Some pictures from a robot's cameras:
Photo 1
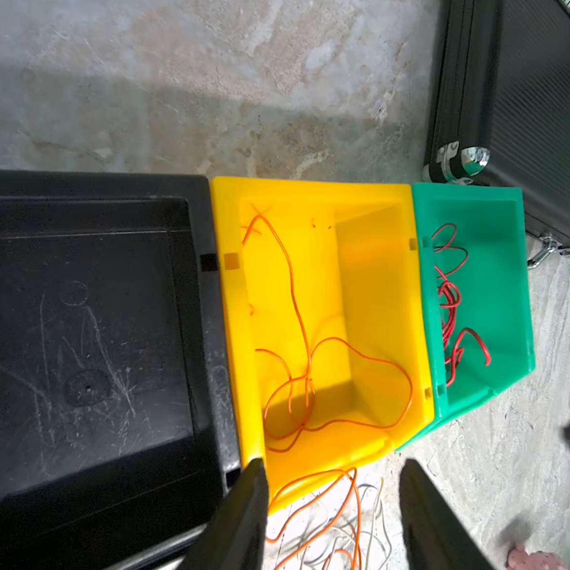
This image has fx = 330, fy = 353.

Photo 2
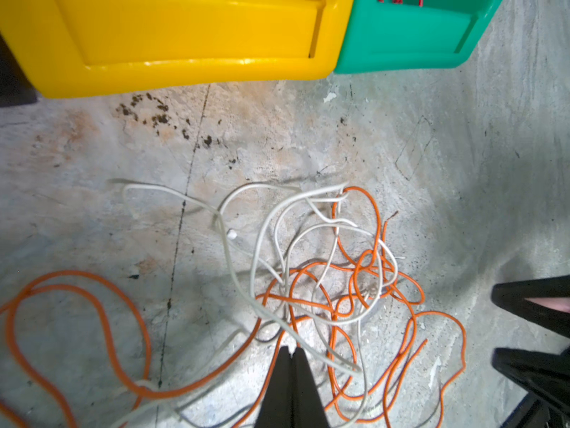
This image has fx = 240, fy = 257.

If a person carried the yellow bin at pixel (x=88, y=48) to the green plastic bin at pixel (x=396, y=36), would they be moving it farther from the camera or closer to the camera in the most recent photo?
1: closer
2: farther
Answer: 2
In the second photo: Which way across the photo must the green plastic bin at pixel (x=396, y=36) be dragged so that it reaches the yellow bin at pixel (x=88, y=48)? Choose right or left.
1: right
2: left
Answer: 2
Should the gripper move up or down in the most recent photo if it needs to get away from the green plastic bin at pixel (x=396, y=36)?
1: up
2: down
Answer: 2
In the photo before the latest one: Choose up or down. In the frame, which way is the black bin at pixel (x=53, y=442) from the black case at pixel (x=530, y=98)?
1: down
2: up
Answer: 1
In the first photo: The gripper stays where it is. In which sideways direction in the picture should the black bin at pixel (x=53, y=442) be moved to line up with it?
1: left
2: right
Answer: 2
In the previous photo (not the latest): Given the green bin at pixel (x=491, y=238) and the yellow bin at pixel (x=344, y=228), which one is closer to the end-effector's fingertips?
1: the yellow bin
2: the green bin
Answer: 1
